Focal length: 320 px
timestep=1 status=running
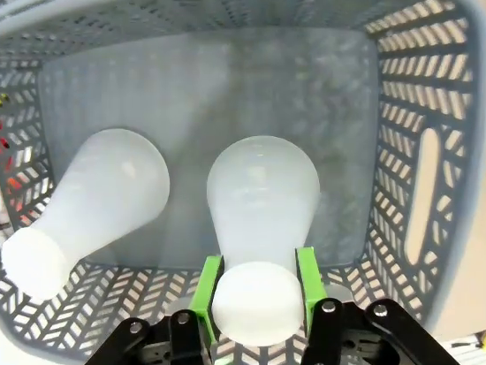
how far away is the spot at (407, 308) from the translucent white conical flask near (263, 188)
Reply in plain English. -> The distance separating the translucent white conical flask near (263, 188) and the spot at (407, 308) is roughly 12.1 cm.
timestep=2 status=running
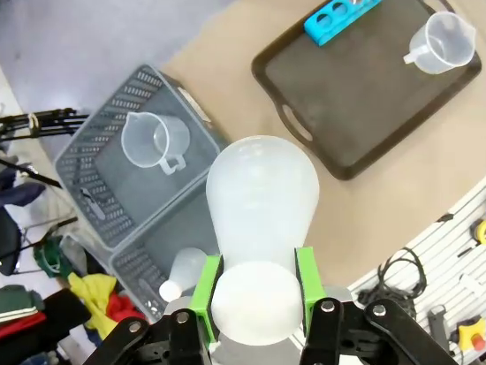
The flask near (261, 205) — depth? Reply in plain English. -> Seen from the camera, the flask near (261, 205) lies at a depth of 16.8 cm.
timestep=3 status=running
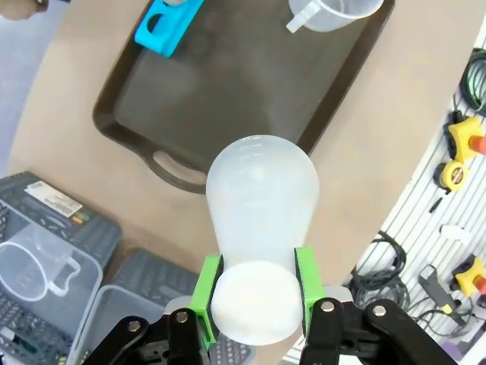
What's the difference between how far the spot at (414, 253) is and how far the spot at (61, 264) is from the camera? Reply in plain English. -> The camera's distance to the spot at (414, 253) is greater than its distance to the spot at (61, 264) by 26.5 cm.
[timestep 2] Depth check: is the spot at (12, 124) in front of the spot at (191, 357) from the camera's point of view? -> nope
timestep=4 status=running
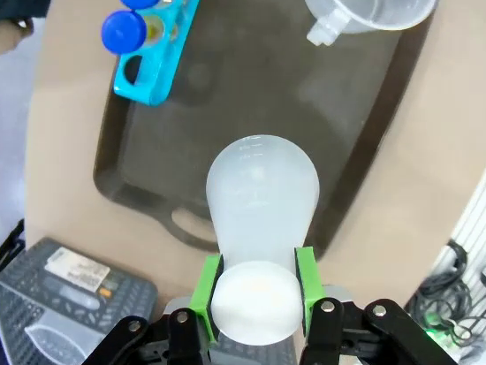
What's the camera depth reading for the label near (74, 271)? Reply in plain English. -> Along the camera's viewing axis, the label near (74, 271) is 38.6 cm out.
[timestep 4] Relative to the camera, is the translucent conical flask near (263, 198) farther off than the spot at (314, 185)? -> nope
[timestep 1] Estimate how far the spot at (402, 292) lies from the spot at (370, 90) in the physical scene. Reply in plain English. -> The estimated distance from the spot at (402, 292) to the spot at (370, 90) is 14.5 cm.
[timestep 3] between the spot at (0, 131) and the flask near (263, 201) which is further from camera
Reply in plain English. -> Comparing how far the spot at (0, 131) and the flask near (263, 201) are from the camera, the farther is the spot at (0, 131).
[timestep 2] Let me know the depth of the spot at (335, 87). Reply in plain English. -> The depth of the spot at (335, 87) is 56.8 cm.
